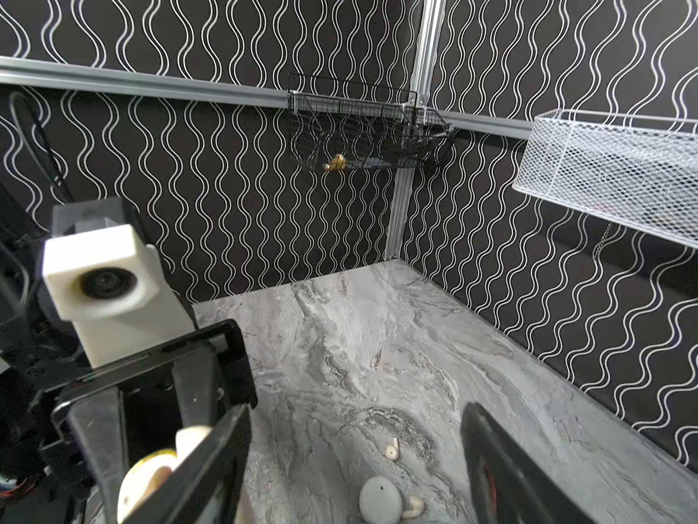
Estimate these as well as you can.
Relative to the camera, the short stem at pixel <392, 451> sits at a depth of 15.9in.
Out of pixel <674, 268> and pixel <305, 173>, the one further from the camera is pixel <305, 173>.
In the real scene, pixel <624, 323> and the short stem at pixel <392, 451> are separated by 17.6in, point to point.
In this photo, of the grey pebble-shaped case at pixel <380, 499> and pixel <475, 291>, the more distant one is pixel <475, 291>.
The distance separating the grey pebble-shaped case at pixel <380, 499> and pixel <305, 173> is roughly 23.5in.
